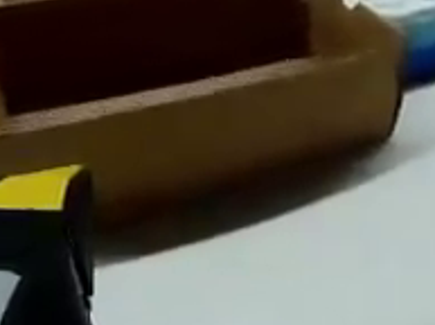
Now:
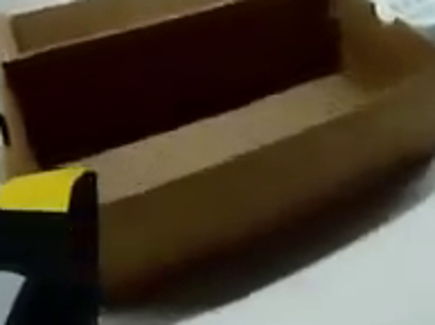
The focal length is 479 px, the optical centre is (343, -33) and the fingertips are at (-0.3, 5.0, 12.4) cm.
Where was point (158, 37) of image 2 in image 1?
[133, 0]
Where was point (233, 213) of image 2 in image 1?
[179, 158]
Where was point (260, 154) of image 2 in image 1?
[206, 102]
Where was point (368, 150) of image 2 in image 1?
[317, 119]
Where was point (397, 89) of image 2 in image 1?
[346, 61]
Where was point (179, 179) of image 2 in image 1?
[127, 113]
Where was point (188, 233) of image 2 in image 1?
[135, 172]
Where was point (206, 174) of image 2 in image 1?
[153, 113]
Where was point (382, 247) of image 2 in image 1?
[329, 215]
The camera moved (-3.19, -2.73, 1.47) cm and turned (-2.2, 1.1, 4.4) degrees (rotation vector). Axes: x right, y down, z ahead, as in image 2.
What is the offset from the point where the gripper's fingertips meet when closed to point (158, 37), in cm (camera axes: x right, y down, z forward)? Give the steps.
Match in image 1: (133, 0)
Lens distortion: large, but it has little effect on this depth
With the camera's turn undone = (133, 0) rotated by (2.2, -1.1, -4.4) degrees = (125, -2)
Shift in y = -2 - 37 = -39 px
Pixels from centre = -2 - (-33) = 31 px
Depth = (focal length × move down - pixels from centre × move ahead) / shift = (479 × (-2.73) - 31 × 1.47) / (-39) = (-1307.67 - 45.57) / (-39) = -1353.24 / (-39) = 34.7 cm
Right of the camera ≈ -14.2 cm
Down from the camera ≈ 5.4 cm
From the fingertips = (right, down, depth) - fingertips = (-14.2, 5.4, 34.7) - (-0.3, 5.0, 12.4) = (-13.9, 0.4, 22.3) cm
Between the fingers? no
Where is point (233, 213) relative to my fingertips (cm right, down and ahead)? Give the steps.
Match in image 1: (179, 158)
Lens distortion: too large to triangulate
Depth ≈ 23.7 cm
Right of the camera ≈ -6.2 cm
Down from the camera ≈ 13.7 cm
From the fingertips = (right, down, depth) - fingertips = (-6.2, 13.7, 23.7) - (-0.3, 5.0, 12.4) = (-5.9, 8.7, 11.3) cm
Between the fingers? no
